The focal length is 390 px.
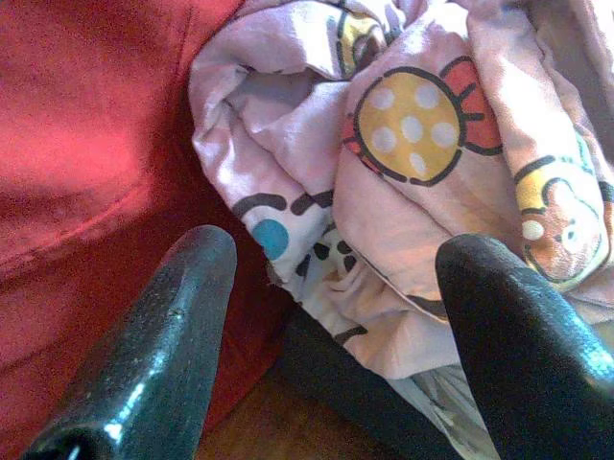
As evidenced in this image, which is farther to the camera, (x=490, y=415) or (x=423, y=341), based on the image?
(x=423, y=341)

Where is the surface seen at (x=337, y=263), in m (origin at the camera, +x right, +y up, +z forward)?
(0.022, -0.025, 0.275)

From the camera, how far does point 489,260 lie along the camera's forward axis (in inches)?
3.28

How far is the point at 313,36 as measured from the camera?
0.799 ft

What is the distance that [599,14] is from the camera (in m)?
0.198

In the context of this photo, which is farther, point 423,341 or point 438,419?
point 438,419

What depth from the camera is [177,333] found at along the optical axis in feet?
0.207

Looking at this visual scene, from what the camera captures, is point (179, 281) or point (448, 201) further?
point (448, 201)

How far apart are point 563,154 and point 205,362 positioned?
0.644 ft

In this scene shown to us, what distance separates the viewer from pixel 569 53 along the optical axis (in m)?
0.205

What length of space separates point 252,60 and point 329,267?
155 mm

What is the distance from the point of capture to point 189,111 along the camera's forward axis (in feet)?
0.861

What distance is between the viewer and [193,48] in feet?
0.785

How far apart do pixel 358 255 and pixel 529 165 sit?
0.103 m

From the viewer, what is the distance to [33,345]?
0.821ft

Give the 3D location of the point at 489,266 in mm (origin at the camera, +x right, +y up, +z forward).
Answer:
(39, -8, 81)

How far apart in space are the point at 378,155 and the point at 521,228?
0.085m

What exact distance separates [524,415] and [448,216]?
15.6 centimetres

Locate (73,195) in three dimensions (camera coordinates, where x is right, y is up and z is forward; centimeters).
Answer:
(-11.9, 1.7, 19.6)

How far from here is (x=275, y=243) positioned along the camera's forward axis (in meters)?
0.244

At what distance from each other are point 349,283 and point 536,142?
139 millimetres

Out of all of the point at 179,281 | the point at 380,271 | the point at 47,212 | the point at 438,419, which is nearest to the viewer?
the point at 179,281

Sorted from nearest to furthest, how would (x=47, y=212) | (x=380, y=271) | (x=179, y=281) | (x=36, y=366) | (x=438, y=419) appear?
(x=179, y=281), (x=47, y=212), (x=380, y=271), (x=36, y=366), (x=438, y=419)
